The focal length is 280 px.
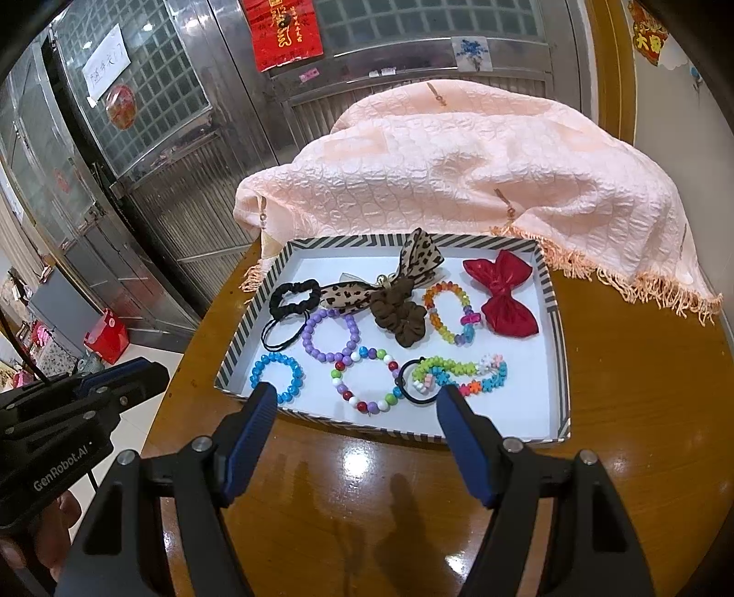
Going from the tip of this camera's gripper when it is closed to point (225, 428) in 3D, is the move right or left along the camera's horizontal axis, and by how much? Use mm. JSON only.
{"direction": "left", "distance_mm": 45}

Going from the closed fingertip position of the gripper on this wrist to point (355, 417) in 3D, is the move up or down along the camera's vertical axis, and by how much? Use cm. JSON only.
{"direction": "down", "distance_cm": 5.7}

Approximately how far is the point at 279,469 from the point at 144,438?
5.632 feet

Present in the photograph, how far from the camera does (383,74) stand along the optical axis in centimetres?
43.5

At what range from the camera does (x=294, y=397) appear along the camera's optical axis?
0.272 meters

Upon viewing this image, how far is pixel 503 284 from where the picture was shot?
0.876 feet

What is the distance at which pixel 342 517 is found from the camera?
0.190 meters

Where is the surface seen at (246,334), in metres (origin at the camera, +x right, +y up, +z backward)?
(-0.127, -0.024, -0.312)

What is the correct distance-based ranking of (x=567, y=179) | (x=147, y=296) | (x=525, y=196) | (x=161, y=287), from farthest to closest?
1. (x=147, y=296)
2. (x=161, y=287)
3. (x=525, y=196)
4. (x=567, y=179)

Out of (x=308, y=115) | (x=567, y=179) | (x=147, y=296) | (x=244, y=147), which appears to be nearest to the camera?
(x=567, y=179)

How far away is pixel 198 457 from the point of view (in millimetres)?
67

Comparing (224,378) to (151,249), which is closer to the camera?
(224,378)

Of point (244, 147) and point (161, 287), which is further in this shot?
point (161, 287)

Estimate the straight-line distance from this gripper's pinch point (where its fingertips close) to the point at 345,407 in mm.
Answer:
133

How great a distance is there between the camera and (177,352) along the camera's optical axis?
162.4 centimetres

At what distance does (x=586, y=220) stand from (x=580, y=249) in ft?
0.151

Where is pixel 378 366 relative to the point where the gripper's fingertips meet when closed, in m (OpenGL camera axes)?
(0.022, -0.014, -0.141)

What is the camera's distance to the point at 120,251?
0.974m

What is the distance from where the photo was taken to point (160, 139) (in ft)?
2.055

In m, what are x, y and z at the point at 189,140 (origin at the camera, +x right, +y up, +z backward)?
(-0.503, 0.529, -0.625)

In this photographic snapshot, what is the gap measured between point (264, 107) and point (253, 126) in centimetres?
6.7

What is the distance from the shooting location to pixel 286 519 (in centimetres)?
19.7

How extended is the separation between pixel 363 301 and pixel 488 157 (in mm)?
277

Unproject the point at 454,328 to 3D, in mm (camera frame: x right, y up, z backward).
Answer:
(101, -15, -273)

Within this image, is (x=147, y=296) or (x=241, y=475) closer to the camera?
(x=241, y=475)

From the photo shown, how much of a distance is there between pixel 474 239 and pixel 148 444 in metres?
0.501

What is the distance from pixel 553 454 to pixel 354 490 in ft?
0.571
